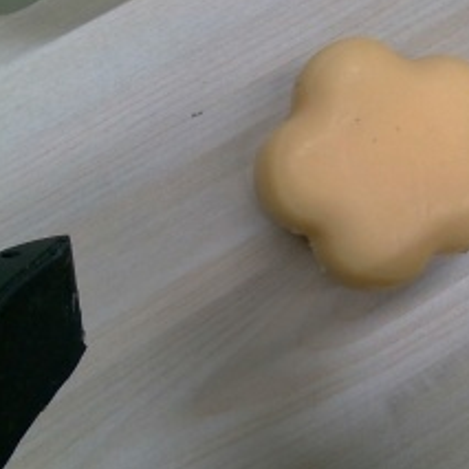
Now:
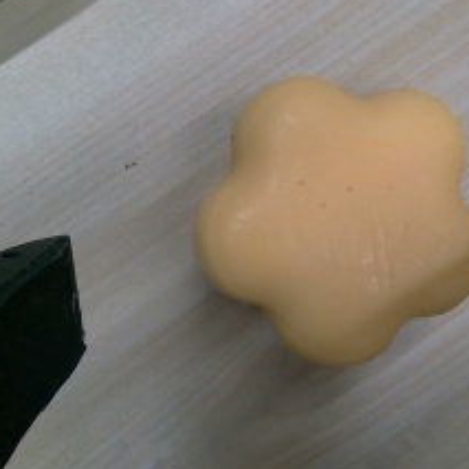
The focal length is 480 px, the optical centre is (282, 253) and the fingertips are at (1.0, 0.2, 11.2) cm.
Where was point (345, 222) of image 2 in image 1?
[392, 156]
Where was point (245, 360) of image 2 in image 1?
[284, 294]
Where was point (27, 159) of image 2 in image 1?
[108, 101]
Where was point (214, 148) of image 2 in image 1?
[271, 105]
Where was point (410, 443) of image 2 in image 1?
[427, 384]
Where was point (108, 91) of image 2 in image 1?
[183, 49]
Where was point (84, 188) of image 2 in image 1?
[155, 130]
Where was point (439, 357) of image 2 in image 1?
[457, 307]
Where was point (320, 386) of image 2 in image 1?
[349, 324]
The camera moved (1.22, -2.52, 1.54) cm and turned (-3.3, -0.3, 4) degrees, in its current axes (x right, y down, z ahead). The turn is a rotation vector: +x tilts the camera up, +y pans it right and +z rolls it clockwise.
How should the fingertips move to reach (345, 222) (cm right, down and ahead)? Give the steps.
Match in image 1: (392, 156)
Lens distortion: small
With the camera's turn undone = (392, 156) rotated by (3.3, 0.3, -4) degrees = (388, 119)
Parallax in y = 119 - 222 = -103 px
Pixels from centre = 119 - 253 = -134 px
Depth = (focal length · move down - pixels from centre · move ahead) / parallax = (480 · (-2.52) - (-134) · 1.54) / (-103) = (-1209.6 - (-206.36)) / (-103) = -1003.24 / (-103) = 9.7 cm
Right of the camera = (x - centre x) · depth / focal length = (345 - 282) · 9.7 / 480 = 1.3 cm
Down from the camera = (y - centre y) · depth / focal length = (222 - 253) · 9.7 / 480 = -0.6 cm
From the fingertips = (right, down, depth) - fingertips = (1.3, -0.6, 9.7) - (1.0, 0.2, 11.2) = (0.3, -0.8, -1.5) cm
Would the fingertips close on that exact spot? maybe
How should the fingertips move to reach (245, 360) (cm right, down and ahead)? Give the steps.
Match in image 1: (284, 294)
Lens distortion: small
With the camera's turn undone = (284, 294) rotated by (3.3, 0.3, -4) degrees = (288, 266)
Parallax in y = 266 - 360 = -94 px
Pixels from centre = 266 - 253 = 13 px
Depth = (focal length · move down - pixels from centre · move ahead) / parallax = (480 · (-2.52) - 13 · 1.54) / (-94) = (-1209.6 - 20.02) / (-94) = -1229.62 / (-94) = 13.1 cm
Right of the camera = (x - centre x) · depth / focal length = (245 - 282) · 13.1 / 480 = -1.0 cm
Down from the camera = (y - centre y) · depth / focal length = (360 - 253) · 13.1 / 480 = 2.9 cm
From the fingertips = (right, down, depth) - fingertips = (-1.0, 2.9, 13.1) - (1.0, 0.2, 11.2) = (-2.0, 2.7, 1.9) cm
Would the fingertips close on that exact spot? no
